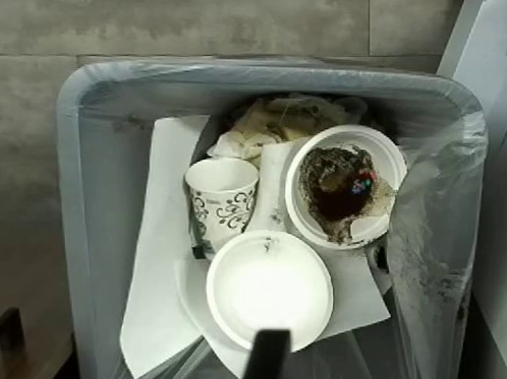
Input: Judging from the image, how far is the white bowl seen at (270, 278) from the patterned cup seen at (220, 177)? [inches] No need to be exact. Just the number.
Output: 5
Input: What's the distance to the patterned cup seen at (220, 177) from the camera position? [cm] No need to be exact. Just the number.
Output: 91
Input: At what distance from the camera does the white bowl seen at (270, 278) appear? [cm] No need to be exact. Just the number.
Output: 93
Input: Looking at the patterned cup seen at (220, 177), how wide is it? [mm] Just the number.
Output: 78
